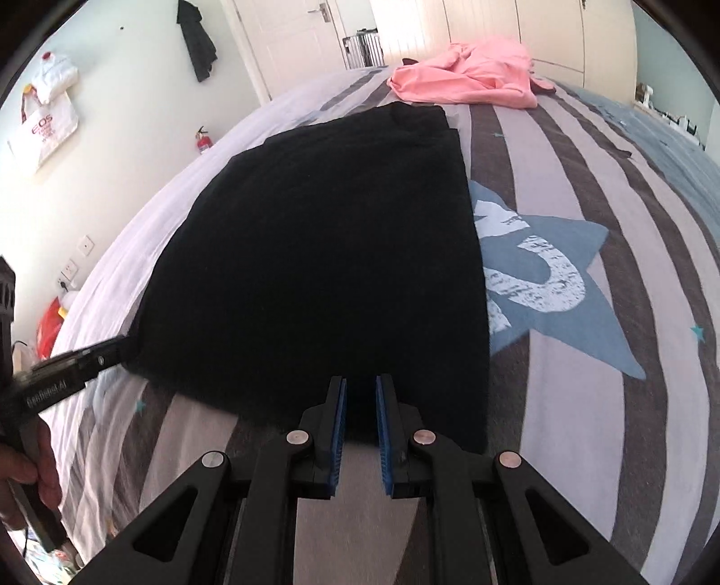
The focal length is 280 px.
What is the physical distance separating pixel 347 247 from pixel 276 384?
3.51 inches

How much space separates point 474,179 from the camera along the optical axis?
207 millimetres

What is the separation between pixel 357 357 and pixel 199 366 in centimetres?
9.8

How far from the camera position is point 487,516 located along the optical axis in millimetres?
56

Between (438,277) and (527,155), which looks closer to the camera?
(438,277)

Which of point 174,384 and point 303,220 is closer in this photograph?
point 174,384

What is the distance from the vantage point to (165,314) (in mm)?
170

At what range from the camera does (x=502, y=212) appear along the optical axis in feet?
0.58

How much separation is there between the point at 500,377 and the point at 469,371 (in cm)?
1.7

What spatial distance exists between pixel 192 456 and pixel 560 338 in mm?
208

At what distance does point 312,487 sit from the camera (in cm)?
6.3

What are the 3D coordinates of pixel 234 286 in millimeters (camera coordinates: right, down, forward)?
(-82, -15, 167)

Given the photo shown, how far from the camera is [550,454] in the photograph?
0.284 feet

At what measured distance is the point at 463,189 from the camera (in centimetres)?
18.2

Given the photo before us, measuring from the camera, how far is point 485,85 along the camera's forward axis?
33.6 centimetres

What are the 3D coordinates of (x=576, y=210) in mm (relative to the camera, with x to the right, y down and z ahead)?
(175, -80, 163)

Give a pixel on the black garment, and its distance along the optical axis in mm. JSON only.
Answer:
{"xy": [324, 252], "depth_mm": 166}

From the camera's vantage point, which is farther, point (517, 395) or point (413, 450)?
point (517, 395)
